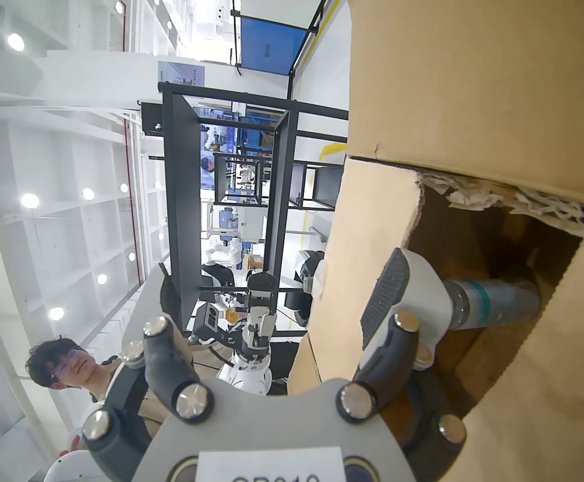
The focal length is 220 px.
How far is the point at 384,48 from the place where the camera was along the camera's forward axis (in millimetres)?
124

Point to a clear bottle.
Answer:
[493, 299]

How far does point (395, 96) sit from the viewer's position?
120 mm

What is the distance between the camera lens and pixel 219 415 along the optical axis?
0.180ft

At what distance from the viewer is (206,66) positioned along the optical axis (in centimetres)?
283.6

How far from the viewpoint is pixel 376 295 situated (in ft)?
0.308

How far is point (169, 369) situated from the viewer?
6.5 cm

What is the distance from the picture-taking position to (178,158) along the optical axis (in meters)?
0.608

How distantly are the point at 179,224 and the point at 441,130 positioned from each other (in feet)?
2.211

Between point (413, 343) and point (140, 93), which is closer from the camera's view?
point (413, 343)

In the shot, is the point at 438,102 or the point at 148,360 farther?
the point at 438,102

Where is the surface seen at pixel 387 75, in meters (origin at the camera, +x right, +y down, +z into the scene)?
(0.060, -0.101, 0.125)

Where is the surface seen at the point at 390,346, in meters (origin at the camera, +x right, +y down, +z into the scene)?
(0.033, 0.033, 0.071)

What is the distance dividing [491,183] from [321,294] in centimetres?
19.7

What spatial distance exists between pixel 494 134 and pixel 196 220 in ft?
2.803

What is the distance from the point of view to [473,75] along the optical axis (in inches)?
3.01

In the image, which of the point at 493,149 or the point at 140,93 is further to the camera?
the point at 140,93

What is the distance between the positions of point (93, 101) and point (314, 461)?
14.568ft
